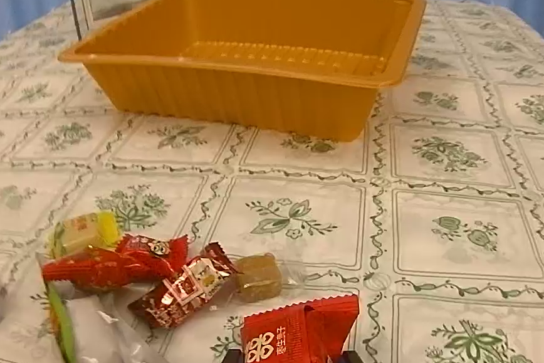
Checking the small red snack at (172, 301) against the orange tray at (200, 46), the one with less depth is the small red snack.
